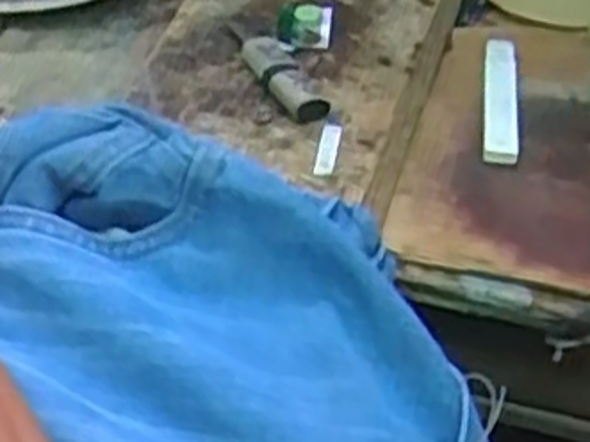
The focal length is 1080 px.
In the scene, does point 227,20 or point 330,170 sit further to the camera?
point 227,20

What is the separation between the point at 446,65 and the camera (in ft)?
1.763

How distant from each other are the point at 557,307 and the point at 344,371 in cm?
10.8

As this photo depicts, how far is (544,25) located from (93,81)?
0.747 feet

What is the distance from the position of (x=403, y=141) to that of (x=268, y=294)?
0.127 meters

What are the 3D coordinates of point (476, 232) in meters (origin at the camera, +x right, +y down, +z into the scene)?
(0.074, 0.005, 0.443)

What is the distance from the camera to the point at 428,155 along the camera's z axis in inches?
18.91

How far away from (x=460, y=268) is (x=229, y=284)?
101mm

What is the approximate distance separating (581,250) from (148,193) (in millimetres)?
176

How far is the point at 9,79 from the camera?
1.711 feet

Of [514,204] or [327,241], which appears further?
[514,204]

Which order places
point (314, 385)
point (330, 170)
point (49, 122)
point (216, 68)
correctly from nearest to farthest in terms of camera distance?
point (314, 385) < point (49, 122) < point (330, 170) < point (216, 68)

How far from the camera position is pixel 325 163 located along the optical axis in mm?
448

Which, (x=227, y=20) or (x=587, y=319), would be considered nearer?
(x=587, y=319)

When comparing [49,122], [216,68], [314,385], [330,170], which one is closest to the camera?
[314,385]

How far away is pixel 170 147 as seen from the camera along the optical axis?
396 millimetres

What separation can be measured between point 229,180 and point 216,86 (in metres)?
0.114

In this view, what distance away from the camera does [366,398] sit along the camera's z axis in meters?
0.349

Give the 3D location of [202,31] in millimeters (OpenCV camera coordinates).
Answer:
(-45, -93, 524)

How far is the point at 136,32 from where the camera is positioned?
1.844ft

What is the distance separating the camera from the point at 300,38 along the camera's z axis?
1.689 feet

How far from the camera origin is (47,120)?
0.404 m

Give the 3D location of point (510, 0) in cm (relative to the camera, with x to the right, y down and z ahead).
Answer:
(11.0, -11.3, 55.1)
